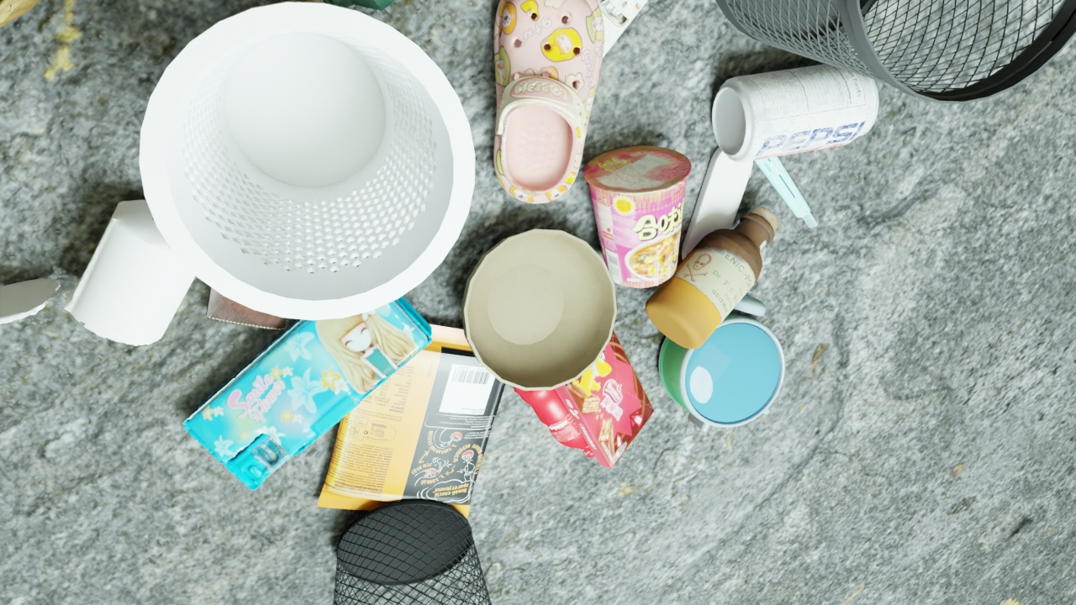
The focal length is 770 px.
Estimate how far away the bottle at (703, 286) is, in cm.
76.2
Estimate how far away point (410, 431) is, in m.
0.76
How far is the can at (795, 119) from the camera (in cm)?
72.7
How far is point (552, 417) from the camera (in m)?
0.80
